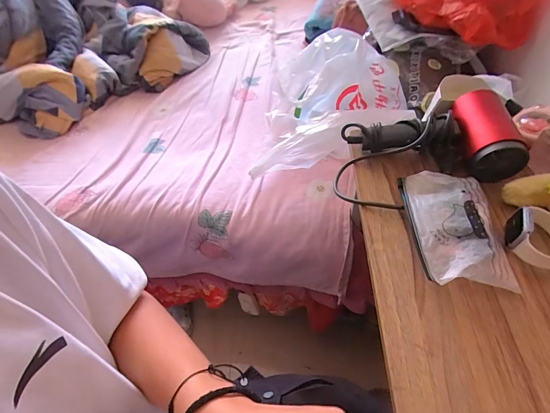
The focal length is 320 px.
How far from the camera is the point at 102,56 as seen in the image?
3.523ft

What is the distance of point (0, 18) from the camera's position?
3.298 feet

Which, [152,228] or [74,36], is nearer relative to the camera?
[152,228]

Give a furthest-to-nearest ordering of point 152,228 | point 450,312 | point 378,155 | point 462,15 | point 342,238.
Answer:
point 462,15 → point 152,228 → point 342,238 → point 378,155 → point 450,312

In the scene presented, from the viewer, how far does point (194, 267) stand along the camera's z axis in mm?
788

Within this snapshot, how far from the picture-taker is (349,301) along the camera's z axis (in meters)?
0.703

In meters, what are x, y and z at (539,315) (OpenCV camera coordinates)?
(0.273, 0.112, 0.331)

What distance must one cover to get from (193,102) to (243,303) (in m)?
0.643

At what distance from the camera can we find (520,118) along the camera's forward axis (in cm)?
49.2

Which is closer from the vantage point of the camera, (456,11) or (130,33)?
(456,11)

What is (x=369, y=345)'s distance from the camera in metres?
1.061

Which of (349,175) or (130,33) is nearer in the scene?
(349,175)

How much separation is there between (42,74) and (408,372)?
1.142 metres

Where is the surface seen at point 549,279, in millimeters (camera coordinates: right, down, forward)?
(305, 81, 356)

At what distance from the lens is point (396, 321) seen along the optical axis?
0.333 metres

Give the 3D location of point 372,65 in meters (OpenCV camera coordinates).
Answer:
(0.243, -0.350, 0.793)

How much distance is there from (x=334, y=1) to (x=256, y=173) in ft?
2.673

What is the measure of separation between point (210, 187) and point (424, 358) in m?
0.549

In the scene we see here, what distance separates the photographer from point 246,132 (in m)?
0.888

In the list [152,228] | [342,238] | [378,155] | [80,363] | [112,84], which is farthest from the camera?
[112,84]

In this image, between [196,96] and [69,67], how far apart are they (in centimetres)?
43.0

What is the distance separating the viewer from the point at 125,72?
101.9 cm

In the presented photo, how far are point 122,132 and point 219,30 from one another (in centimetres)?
68.4
